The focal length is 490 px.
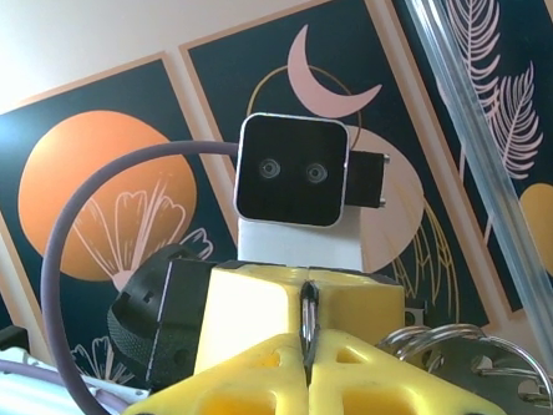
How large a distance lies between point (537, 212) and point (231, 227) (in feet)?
1.602

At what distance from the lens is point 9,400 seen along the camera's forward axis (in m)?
0.326

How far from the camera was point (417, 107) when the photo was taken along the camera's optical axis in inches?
32.22

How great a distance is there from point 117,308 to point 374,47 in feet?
2.247

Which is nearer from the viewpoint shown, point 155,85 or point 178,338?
point 178,338

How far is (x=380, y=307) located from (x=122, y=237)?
70.8 cm

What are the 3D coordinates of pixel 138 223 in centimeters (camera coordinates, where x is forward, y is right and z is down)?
(77.6, -21.3, 2.4)

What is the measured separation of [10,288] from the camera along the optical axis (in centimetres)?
75.8

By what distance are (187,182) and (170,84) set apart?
0.518ft

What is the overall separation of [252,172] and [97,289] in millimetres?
656

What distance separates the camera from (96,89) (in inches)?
30.01

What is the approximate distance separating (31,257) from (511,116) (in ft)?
2.486

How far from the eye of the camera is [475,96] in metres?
0.794

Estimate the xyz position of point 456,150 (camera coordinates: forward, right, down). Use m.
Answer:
(0.826, 0.309, -0.098)

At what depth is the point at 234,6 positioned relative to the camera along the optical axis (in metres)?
0.782

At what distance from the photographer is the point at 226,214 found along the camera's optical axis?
31.13 inches

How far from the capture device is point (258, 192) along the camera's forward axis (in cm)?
18.9

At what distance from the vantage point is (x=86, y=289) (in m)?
0.771

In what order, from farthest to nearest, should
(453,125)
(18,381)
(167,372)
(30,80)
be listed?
(453,125) > (30,80) > (18,381) > (167,372)

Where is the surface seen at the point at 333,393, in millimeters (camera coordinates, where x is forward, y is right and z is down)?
(69, 8, 26)

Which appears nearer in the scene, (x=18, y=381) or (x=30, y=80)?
(x=18, y=381)

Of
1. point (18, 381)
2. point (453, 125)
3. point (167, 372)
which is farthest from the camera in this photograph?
point (453, 125)
